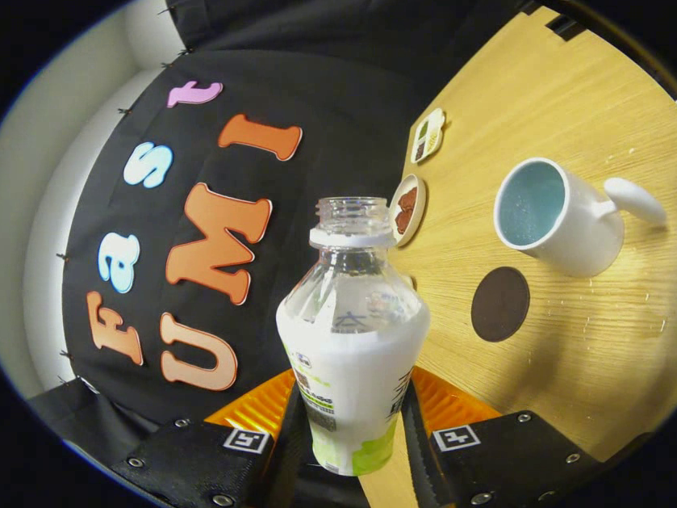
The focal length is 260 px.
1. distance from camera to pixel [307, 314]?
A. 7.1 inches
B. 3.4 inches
B. 3.4 inches
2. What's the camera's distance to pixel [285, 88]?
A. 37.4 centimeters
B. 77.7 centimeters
B. 77.7 centimeters
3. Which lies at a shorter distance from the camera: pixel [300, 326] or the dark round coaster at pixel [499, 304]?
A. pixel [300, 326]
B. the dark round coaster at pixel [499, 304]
A. pixel [300, 326]
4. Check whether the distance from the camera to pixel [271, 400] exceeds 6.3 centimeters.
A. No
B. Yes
B. Yes
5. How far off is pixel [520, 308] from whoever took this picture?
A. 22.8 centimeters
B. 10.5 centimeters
A. 22.8 centimeters
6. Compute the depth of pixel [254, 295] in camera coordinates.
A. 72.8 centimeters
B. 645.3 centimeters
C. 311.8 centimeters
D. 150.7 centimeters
A. 72.8 centimeters
